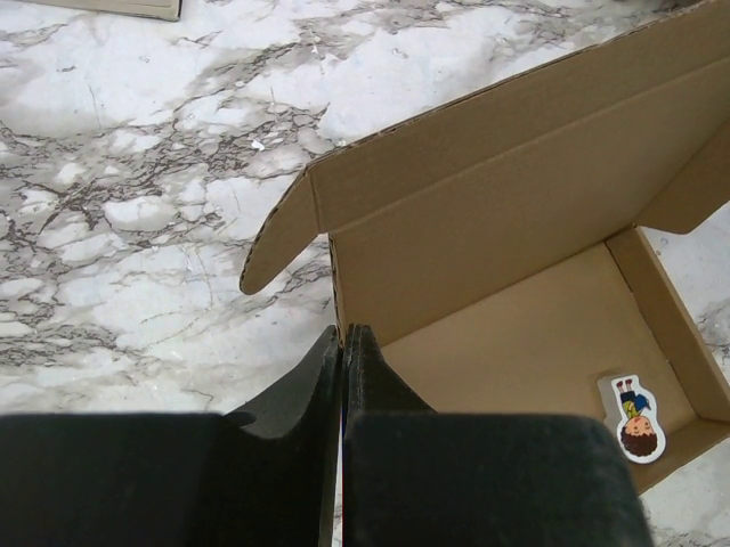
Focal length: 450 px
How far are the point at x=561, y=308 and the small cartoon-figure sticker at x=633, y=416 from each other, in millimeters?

76mm

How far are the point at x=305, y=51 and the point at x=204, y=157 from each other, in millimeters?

107mm

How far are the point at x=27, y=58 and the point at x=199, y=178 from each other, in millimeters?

132mm

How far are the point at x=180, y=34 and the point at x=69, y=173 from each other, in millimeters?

120mm

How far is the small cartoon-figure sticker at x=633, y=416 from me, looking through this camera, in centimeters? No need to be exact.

26cm

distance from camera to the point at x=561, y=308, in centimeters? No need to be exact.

29cm

